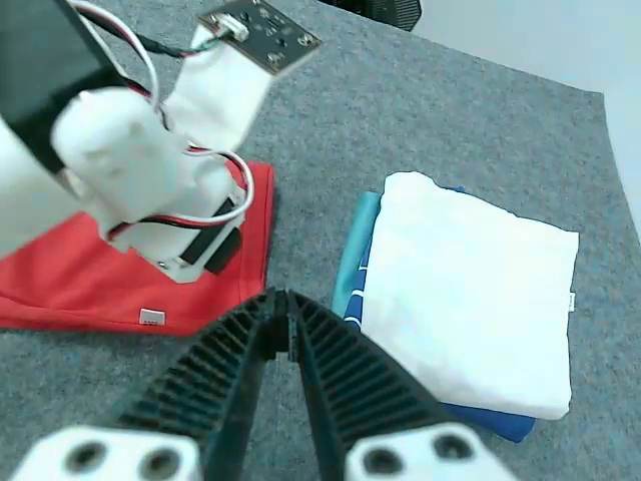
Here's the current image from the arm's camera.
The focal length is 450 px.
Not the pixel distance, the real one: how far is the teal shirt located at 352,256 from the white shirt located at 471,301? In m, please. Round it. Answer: 0.10 meters
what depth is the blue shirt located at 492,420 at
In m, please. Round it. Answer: 0.32 meters
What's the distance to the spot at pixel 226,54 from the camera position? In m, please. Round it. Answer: 0.21 meters
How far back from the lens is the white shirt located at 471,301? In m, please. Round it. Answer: 0.34 meters
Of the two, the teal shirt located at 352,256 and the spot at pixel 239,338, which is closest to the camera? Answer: The spot at pixel 239,338
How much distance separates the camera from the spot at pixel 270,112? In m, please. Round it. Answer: 0.42 meters
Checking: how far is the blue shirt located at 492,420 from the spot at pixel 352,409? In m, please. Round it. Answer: 0.27 meters
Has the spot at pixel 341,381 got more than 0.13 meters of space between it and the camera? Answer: Nope
